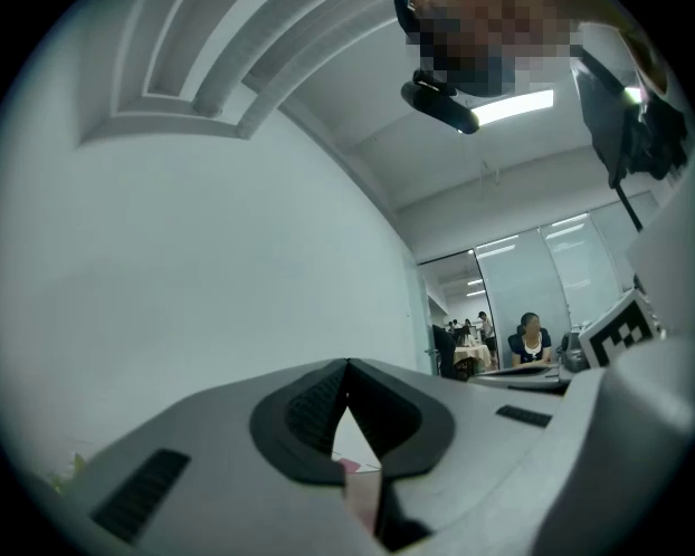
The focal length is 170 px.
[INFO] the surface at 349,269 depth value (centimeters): 94.2
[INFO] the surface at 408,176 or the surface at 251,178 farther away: surface at 408,176
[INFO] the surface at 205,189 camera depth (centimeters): 39.0
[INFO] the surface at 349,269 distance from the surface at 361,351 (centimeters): 44.8
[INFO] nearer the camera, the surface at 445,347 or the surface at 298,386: surface at 298,386
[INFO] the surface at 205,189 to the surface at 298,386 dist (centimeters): 61.9
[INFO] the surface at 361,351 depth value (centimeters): 83.5
